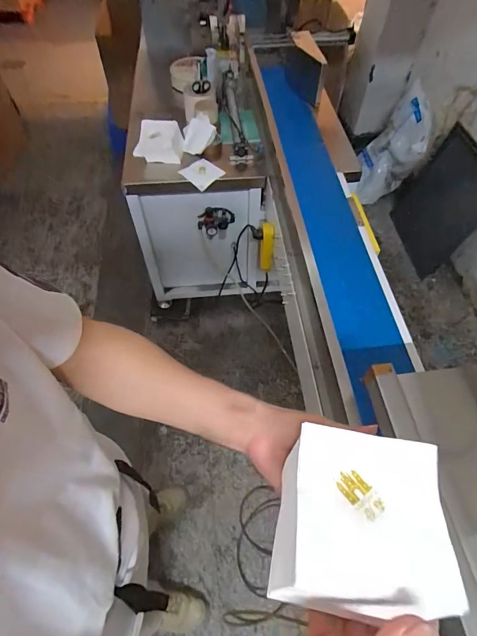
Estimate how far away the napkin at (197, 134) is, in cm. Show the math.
Edge pixels: (199, 113), (199, 155)
Real span ≈ 15.3 cm
Apparent span = 155 - 113 = 42 px
Focal length ≈ 370 px
Depth = focal length * real span / apparent span = 370 * 15.3 / 42 = 134.8 cm
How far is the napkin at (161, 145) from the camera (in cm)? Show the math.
Edge pixels: (133, 152), (183, 152)
Real span ≈ 16.9 cm
Apparent span = 183 - 133 = 50 px
Depth = focal length * real span / apparent span = 370 * 16.9 / 50 = 125.1 cm
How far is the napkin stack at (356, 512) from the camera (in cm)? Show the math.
Edge pixels: (374, 435), (374, 625)
Real span ≈ 16.1 cm
Apparent span = 625 - 435 = 190 px
Depth = focal length * real span / apparent span = 370 * 16.1 / 190 = 31.4 cm
